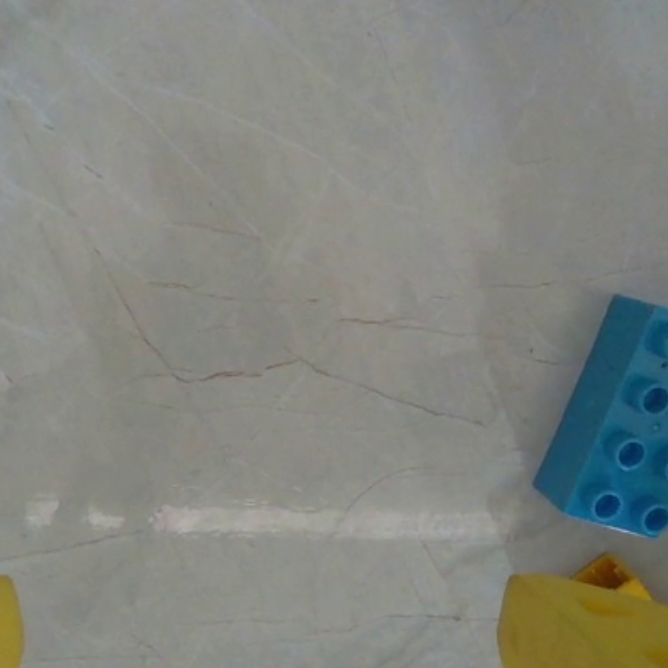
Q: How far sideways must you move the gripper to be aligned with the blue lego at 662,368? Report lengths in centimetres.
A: 11.0 centimetres right to line up with the blue lego at 662,368.
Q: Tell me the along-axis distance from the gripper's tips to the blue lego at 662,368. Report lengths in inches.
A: 3.6 inches ahead.
